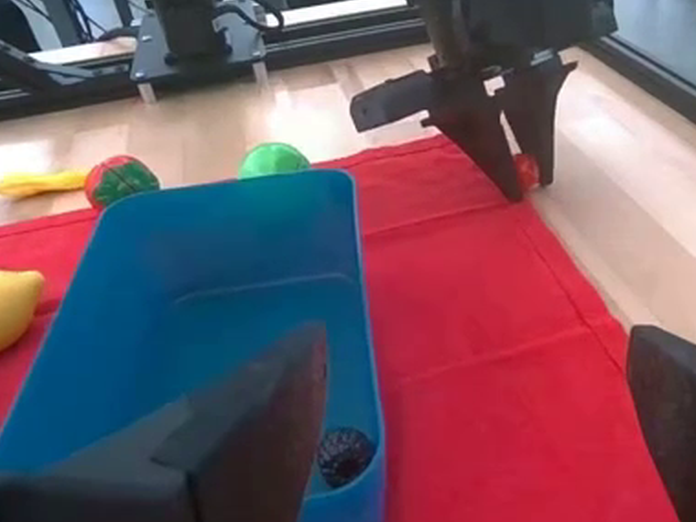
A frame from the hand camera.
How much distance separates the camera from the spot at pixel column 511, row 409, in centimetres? Somewhere near 26.0 centimetres.
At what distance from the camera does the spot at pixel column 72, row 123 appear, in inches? Roughly 22.7 inches.
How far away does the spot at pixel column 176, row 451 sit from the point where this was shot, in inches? Close to 2.6 inches.
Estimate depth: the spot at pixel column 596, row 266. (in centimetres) Roughly 32.6 centimetres.
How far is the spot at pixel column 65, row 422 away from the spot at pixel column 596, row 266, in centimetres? That's roughly 26.9 centimetres.
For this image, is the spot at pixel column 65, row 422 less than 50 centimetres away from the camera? Yes
